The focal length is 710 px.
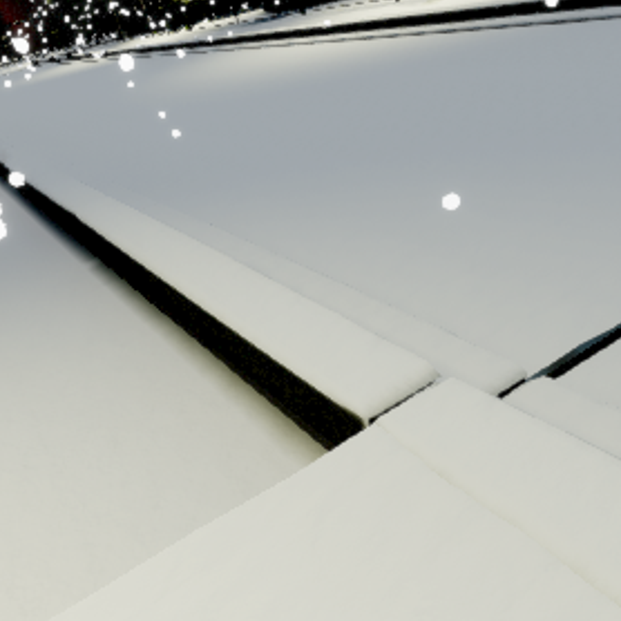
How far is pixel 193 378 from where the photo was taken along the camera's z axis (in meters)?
3.97

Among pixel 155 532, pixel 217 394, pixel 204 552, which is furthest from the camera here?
pixel 217 394

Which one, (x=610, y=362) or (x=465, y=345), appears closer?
(x=610, y=362)

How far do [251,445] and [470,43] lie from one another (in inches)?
348

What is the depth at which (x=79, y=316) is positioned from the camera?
5313mm

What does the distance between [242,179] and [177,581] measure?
5.24m

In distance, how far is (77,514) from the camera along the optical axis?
10.3 ft

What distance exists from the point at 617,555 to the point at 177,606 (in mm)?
1096

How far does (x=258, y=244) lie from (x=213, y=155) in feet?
11.3

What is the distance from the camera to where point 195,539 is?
81.2 inches

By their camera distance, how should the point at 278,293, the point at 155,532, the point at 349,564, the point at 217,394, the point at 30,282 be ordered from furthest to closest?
the point at 30,282 → the point at 217,394 → the point at 278,293 → the point at 155,532 → the point at 349,564

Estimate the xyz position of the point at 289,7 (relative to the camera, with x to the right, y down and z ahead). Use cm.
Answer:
(-74, -1127, 2704)

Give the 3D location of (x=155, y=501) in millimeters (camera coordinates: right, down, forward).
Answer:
(-659, 820, 3066)

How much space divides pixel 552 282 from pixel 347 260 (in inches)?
52.5

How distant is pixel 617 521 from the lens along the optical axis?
1.66 meters

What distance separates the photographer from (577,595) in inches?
61.2

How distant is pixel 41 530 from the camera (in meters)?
3.10

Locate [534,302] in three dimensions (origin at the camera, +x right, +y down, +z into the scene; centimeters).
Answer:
(105, -3, 329)

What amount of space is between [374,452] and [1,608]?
64.5 inches

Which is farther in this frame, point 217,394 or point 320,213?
point 320,213

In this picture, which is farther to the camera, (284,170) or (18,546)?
(284,170)

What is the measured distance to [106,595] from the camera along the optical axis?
1.96 m

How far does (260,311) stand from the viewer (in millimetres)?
3274
